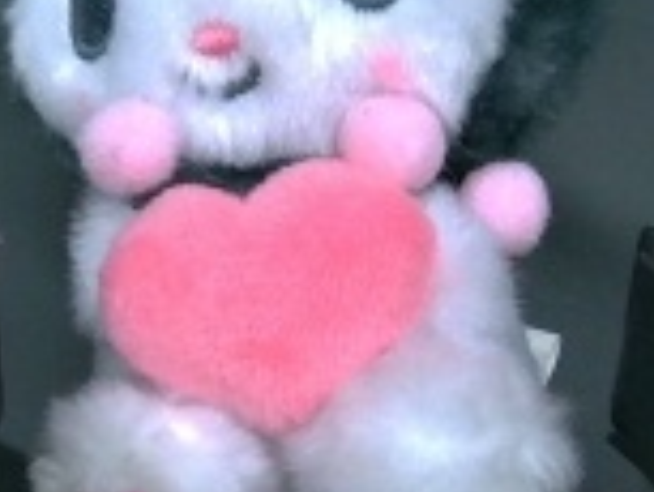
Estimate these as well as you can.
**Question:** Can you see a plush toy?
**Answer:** Yes.

